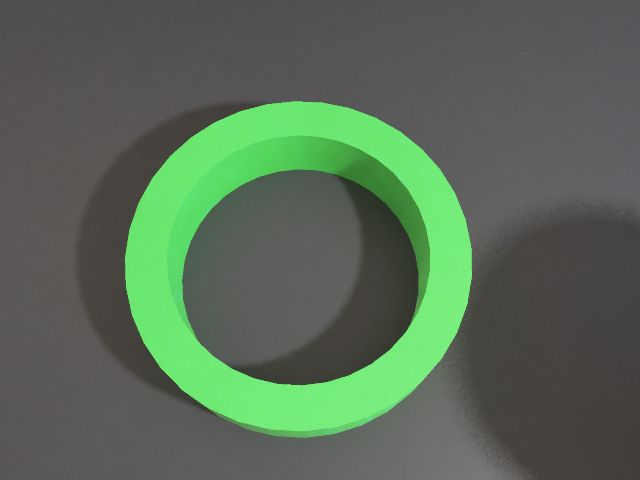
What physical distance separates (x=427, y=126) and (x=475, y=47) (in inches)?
1.49

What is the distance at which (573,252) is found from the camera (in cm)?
22.7

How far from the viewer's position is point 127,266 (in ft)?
0.65

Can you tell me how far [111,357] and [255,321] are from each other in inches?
1.79

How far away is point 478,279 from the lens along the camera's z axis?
0.733ft

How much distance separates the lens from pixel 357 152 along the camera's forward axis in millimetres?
215

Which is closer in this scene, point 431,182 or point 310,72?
point 431,182

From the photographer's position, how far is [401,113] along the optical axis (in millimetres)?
244

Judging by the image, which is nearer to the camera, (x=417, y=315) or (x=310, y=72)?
(x=417, y=315)

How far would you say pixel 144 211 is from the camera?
8.07 inches

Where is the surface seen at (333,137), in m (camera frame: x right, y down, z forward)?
(0.004, -0.031, 0.214)

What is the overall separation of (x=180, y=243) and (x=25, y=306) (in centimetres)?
5.4

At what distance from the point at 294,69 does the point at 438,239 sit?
0.291 ft

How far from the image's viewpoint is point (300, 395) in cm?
18.7

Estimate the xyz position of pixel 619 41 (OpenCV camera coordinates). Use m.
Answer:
(0.110, -0.073, 0.255)

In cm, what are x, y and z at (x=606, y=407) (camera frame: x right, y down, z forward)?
(8.6, 5.1, 21.0)

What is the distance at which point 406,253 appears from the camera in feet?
0.74

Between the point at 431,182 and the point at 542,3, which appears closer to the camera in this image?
the point at 431,182

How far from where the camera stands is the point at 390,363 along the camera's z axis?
0.623ft

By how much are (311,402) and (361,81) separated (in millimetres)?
119

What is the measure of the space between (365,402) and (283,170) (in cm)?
8.7
